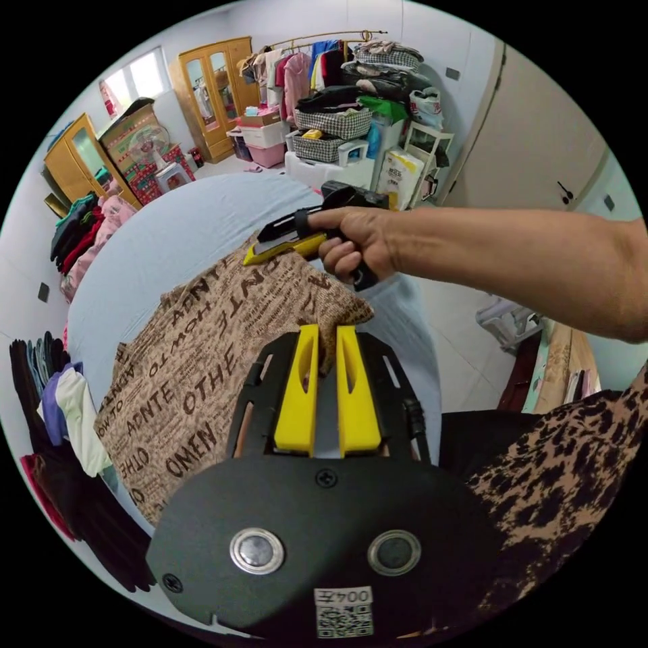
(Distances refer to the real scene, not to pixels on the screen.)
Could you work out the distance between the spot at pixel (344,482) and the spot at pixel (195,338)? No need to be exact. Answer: 34 cm
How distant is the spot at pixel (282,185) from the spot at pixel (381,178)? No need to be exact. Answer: 139 cm
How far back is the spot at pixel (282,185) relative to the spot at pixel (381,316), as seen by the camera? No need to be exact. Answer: 11 cm
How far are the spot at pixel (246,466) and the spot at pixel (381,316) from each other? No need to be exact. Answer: 31 cm
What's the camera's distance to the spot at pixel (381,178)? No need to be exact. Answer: 130 cm
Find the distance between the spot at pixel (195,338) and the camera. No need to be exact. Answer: 29 cm
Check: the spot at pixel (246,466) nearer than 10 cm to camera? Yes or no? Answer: yes
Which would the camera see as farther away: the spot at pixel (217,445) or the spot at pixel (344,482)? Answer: the spot at pixel (217,445)
